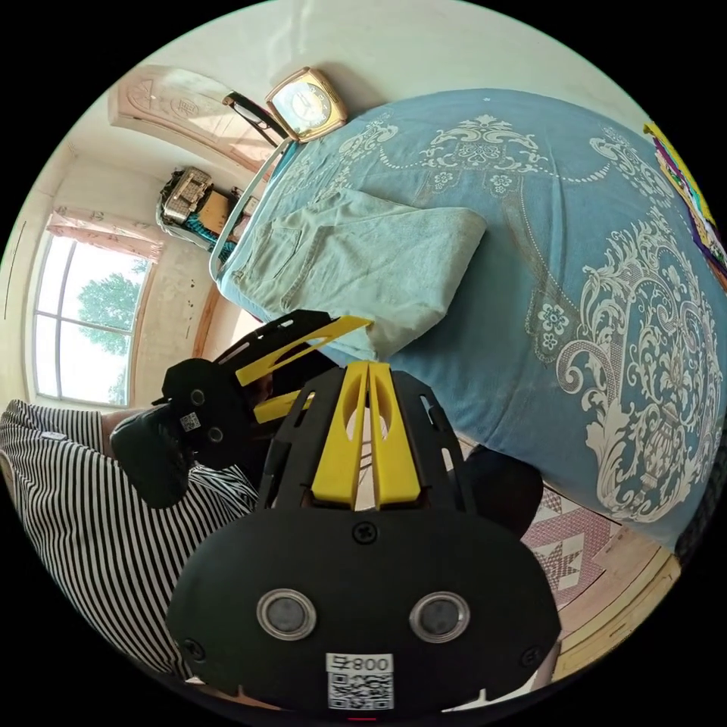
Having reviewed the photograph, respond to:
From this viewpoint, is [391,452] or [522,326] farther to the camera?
[522,326]

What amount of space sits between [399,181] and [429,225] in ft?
0.778

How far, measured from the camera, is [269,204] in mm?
767

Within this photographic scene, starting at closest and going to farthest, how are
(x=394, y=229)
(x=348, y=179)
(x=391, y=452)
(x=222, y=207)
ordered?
(x=391, y=452), (x=394, y=229), (x=348, y=179), (x=222, y=207)

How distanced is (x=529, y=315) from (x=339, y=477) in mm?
302

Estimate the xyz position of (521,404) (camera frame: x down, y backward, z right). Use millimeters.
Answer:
(43, -219, 199)

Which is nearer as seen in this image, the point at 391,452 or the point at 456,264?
the point at 391,452

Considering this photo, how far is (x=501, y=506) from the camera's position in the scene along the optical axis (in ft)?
0.654

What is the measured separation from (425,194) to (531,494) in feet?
1.803

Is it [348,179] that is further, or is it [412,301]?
[348,179]

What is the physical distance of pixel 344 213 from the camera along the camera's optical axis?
432 mm

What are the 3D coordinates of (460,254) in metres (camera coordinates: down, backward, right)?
(-0.162, -0.255, 0.140)

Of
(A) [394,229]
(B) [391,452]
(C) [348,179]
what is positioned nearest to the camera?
(B) [391,452]

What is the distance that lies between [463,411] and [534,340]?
13.5 cm

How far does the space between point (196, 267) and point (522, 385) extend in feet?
11.926

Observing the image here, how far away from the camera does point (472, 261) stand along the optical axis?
10.88 inches

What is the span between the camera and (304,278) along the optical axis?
1.555 feet

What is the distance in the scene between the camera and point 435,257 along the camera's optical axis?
0.281 m

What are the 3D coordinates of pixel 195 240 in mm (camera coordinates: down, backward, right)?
(-1520, -1749, -1954)

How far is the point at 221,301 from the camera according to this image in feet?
8.488

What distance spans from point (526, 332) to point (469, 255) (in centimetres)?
13.3

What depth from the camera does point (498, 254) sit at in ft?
0.835

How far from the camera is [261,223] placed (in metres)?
0.754
